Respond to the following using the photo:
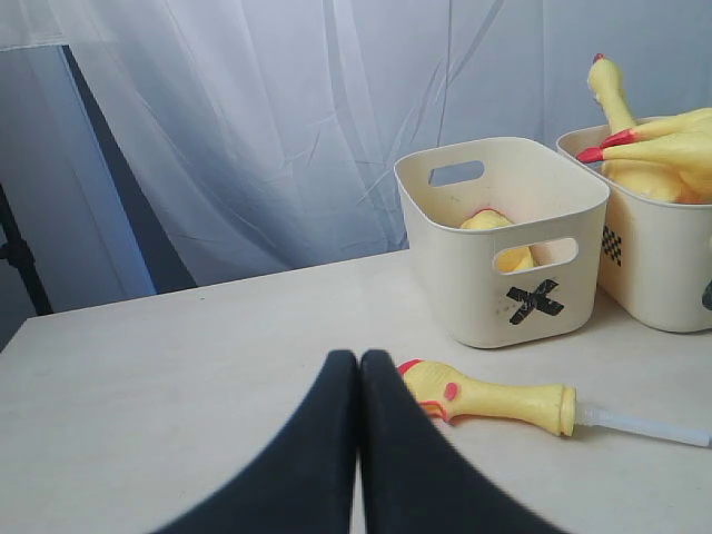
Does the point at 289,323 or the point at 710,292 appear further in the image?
the point at 289,323

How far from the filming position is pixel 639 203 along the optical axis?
1.672 ft

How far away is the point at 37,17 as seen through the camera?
0.814 m

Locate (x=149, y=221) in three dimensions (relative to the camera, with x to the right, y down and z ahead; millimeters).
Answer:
(-396, -38, 1065)

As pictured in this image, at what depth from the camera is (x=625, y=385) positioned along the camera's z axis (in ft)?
1.624

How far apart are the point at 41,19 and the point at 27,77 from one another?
0.150 meters

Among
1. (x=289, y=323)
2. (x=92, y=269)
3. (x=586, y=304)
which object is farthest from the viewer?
(x=92, y=269)

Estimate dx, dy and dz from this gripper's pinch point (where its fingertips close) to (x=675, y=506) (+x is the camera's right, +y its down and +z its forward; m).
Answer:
(0.224, 0.155, 0.269)

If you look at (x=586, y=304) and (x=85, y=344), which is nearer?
(x=586, y=304)

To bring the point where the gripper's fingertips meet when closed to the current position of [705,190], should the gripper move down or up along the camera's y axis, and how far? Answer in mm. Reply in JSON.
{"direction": "up", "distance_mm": 80}

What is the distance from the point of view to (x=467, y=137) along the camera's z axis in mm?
855

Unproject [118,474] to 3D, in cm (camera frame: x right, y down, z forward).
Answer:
(-20.9, 20.6, 49.1)

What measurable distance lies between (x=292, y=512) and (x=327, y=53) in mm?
793

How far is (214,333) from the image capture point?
666mm

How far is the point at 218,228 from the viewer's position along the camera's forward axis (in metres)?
1.036

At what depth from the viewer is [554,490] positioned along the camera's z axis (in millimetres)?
414

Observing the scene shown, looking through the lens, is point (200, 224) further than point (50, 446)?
Yes

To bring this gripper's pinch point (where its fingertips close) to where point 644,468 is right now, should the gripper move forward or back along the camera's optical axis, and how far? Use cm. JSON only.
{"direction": "forward", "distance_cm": 29.9}

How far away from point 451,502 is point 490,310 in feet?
1.582

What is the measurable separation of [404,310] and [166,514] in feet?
1.059

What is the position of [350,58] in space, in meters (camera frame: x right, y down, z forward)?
(-0.005, -0.266, 0.796)

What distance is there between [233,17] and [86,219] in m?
0.543

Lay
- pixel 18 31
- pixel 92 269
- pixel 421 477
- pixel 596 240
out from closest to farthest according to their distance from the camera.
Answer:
pixel 421 477 < pixel 596 240 < pixel 18 31 < pixel 92 269

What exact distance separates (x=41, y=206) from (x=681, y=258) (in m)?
1.062

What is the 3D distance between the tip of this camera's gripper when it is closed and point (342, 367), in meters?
0.017

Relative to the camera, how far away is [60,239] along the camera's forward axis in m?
1.103

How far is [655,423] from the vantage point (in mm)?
446
